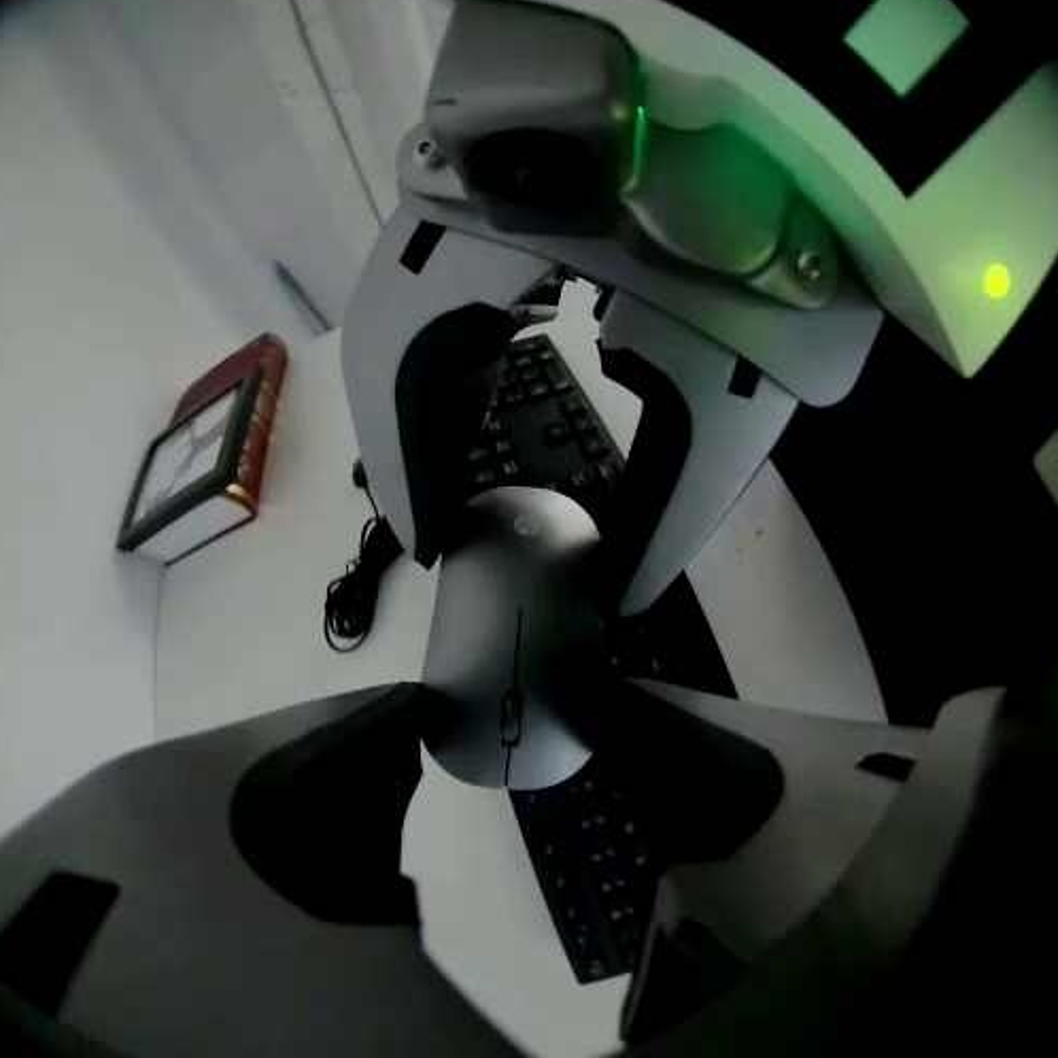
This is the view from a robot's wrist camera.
### I'd like to know the width of the mouse at <513, 644>. (Unit: cm) Roughly is fine.
Close to 4 cm.

### How distant is the black keyboard at <532, 406> from the mouse at <513, 644>? (Unit: cm) Roughly is fine.
19 cm

### Tell me how far into the scene the mouse at <513, 644> sits, measured from the camera. (Unit: cm) Roughly is fine.
Roughly 7 cm.

### What's the depth of the black keyboard at <532, 406> in this frame? (Unit: cm) Roughly is fine.
23 cm.

